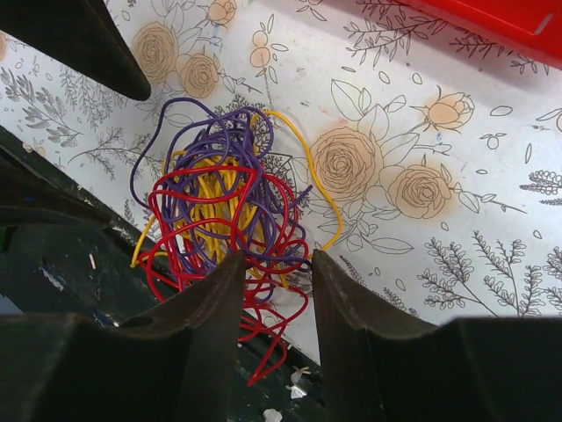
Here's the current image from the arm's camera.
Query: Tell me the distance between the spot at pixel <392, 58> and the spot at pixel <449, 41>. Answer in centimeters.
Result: 2.5cm.
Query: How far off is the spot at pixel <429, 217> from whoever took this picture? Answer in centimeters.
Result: 16.8cm.
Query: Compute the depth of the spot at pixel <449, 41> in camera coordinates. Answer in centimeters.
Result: 15.7cm.
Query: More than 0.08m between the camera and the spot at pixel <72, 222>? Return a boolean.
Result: True
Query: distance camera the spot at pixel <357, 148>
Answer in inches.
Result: 7.0in.
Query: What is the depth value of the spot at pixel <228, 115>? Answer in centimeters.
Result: 20.3cm.
